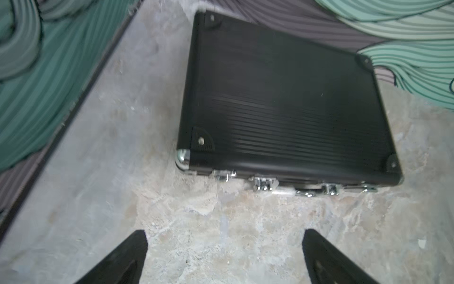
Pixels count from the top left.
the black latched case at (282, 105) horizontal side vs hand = right
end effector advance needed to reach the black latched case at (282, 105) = 13.9 cm
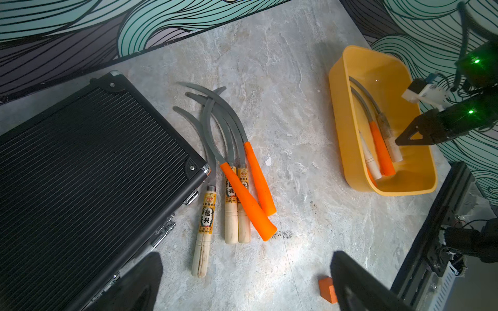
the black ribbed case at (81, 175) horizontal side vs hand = left
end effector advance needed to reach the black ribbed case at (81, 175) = 12.8 cm
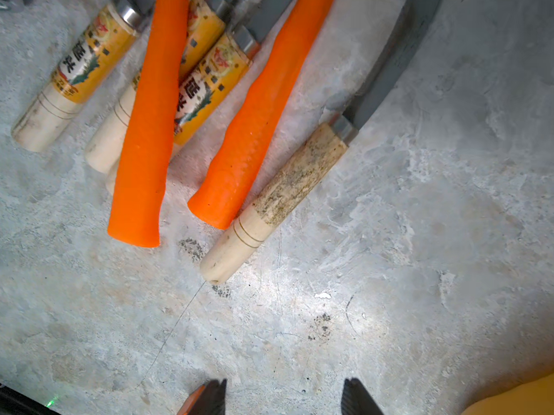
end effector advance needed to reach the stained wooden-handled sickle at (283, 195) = 9.6 cm
